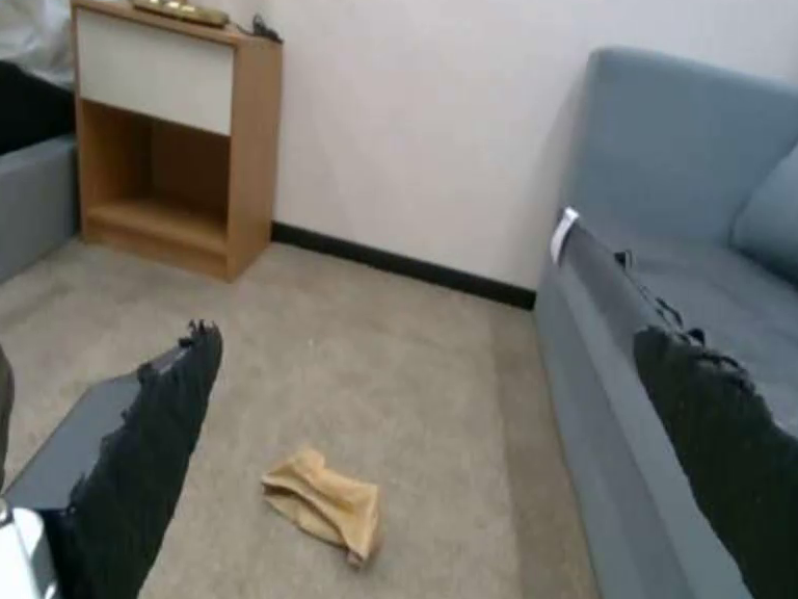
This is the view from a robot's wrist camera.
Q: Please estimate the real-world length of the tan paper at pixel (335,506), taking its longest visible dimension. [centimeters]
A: 16.8 centimeters
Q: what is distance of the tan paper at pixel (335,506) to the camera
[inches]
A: 27.7 inches
